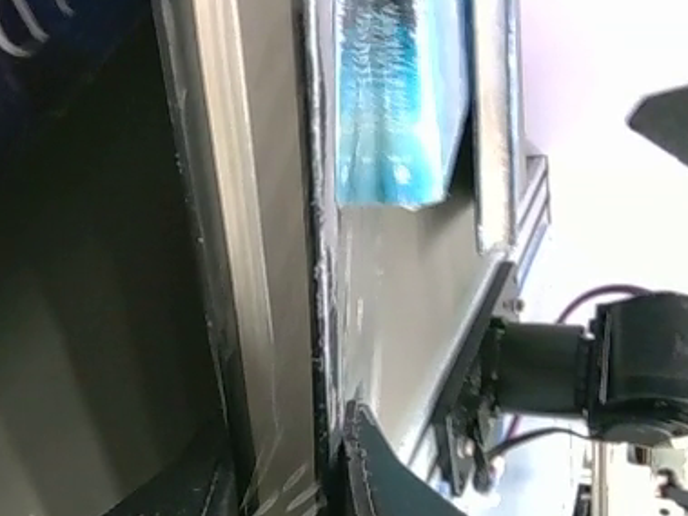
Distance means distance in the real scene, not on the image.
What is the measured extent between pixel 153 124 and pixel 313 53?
0.101 metres

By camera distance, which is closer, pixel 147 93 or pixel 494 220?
pixel 147 93

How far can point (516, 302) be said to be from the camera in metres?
0.569

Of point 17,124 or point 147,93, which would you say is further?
point 147,93

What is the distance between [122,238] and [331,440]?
3.38 inches

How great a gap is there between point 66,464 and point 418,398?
0.819 ft

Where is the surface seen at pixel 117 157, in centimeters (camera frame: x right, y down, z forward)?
(-5.3, -2.4, 16.5)

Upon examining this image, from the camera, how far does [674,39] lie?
2.146ft

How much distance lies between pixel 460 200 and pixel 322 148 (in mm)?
358

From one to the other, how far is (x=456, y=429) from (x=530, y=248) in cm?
28.4

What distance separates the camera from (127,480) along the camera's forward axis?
0.171 meters

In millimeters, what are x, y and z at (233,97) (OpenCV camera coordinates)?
(-13, -19, 86)

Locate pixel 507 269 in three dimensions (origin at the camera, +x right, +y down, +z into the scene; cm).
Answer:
(12.2, 1.0, 54.9)

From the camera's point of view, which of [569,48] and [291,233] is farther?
[569,48]

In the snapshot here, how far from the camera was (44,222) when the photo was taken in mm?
145

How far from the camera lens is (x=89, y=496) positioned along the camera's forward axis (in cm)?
15.8

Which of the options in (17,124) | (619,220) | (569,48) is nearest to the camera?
(17,124)

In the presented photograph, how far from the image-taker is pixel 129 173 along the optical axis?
169 mm

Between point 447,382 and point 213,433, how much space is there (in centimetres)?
31.9

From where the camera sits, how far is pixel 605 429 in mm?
426

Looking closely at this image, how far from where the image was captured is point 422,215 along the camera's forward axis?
37.6 centimetres

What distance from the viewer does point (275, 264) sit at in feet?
0.306

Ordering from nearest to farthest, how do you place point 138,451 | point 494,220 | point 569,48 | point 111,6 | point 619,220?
point 111,6 < point 138,451 < point 494,220 < point 569,48 < point 619,220
